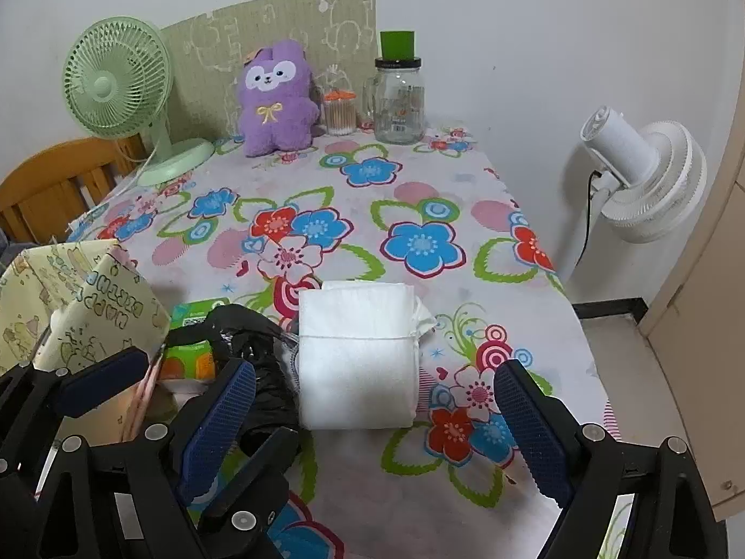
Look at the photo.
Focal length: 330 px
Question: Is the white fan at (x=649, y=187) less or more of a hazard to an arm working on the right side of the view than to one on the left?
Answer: more

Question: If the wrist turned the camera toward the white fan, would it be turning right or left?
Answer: right

